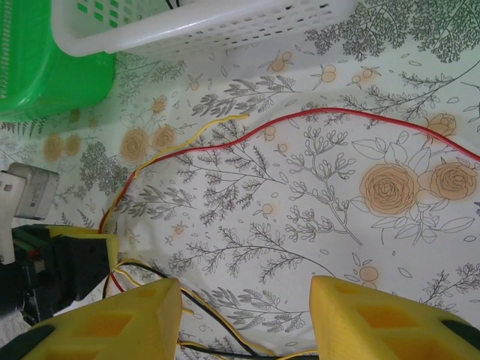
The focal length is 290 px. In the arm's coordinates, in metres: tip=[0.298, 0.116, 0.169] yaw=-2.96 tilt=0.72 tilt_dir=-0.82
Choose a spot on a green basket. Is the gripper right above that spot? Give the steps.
Green basket: at (46, 82)
Going straight down, the gripper lands at: (327, 249)
Offset right in the image ≈ -0.218 m
Offset up in the image ≈ 0.149 m
Image right, in the arm's axes = (cos(yaw), sin(yaw)) = (cos(-2.96), sin(-2.96)) = (-0.984, -0.181)
Image up, in the arm's axes = (-sin(yaw), cos(yaw)) = (0.181, -0.984)
Move = offset right · image right + offset up · image up = -0.218 · (-0.984, -0.181) + 0.149 · (0.181, -0.984) = (0.241, -0.107) m
Target = tip + move = (0.298, 0.116) + (0.241, -0.107) = (0.539, 0.009) m
Length of the move = √(0.241² + (-0.107)²) = 0.264 m
Lined up (within 0.02 m)? 0.264 ≥ 0.02, so no
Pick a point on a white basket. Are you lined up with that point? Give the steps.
White basket: at (142, 28)
Going straight down, the gripper lands at: (327, 249)
Offset right in the image ≈ -0.091 m
Offset up in the image ≈ 0.151 m
Image right, in the arm's axes = (cos(yaw), sin(yaw)) = (cos(-2.96), sin(-2.96)) = (-0.984, -0.181)
Image up, in the arm's axes = (-sin(yaw), cos(yaw)) = (0.181, -0.984)
Move = offset right · image right + offset up · image up = -0.091 · (-0.984, -0.181) + 0.151 · (0.181, -0.984) = (0.117, -0.132) m
Target = tip + move = (0.298, 0.116) + (0.117, -0.132) = (0.415, -0.016) m
Length of the move = √(0.117² + (-0.132)²) = 0.176 m
Lined up (within 0.02 m)? 0.176 ≥ 0.02, so no
